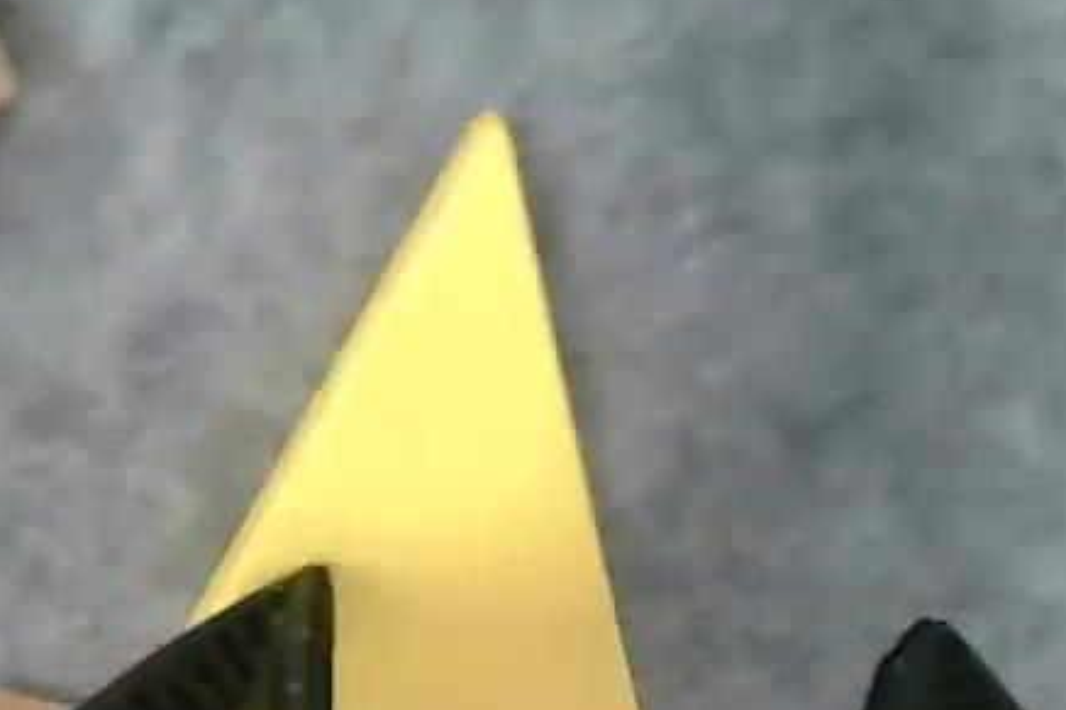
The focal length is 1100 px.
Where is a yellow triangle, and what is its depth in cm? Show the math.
Pixel: (432, 479)
Opposite edges: (219, 567), (586, 484)
Size in the image = sqrt((586 - 219)**2 + (567 - 484)**2) = 376 px
Physical size ~ 4.1 cm
Depth = focal length * physical size / size in the image = 1100 * 4.1 / 376 = 12.0 cm
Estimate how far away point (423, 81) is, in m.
0.110
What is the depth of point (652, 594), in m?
0.138
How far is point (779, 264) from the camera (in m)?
0.125
